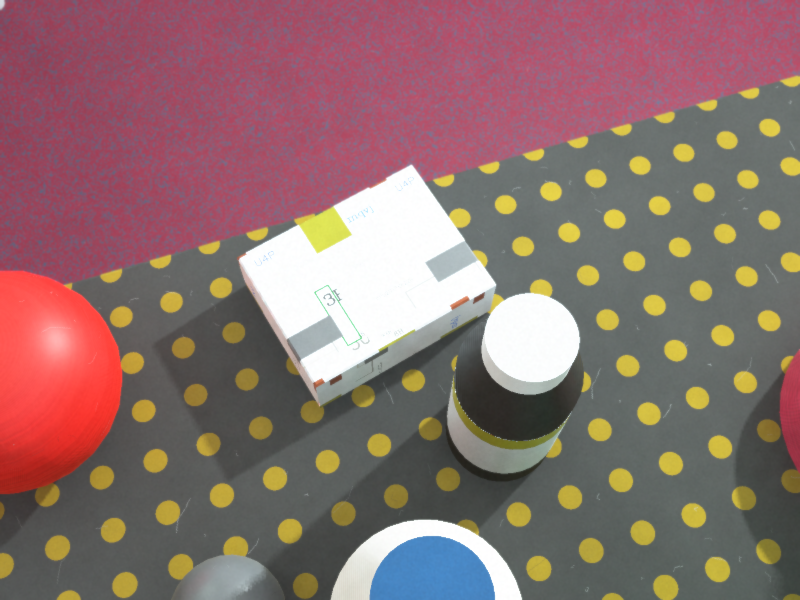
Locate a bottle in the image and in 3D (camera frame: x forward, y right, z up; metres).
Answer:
[514,387], at (0.318, 0.037, -0.028)

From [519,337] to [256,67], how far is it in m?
1.076

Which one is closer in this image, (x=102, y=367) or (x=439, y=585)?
(x=439, y=585)

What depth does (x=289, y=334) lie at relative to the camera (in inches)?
15.74

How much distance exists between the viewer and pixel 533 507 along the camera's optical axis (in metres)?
0.402

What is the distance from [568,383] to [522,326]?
29mm

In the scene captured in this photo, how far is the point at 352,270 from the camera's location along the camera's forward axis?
0.411 m

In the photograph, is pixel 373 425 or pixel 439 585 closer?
pixel 439 585

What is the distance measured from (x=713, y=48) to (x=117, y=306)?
3.621ft

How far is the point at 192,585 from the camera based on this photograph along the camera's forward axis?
0.353 m

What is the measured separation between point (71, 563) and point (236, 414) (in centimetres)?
8.6

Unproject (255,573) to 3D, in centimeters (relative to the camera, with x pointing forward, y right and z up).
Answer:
(35.8, -5.2, -9.8)

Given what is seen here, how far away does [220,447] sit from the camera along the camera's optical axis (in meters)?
0.411

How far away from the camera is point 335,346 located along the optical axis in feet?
1.305

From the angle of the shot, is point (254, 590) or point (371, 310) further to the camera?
point (371, 310)

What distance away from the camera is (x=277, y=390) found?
421 millimetres

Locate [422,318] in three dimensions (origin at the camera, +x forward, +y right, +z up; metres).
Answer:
(0.403, 0.009, -0.007)

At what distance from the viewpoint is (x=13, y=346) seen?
347 millimetres
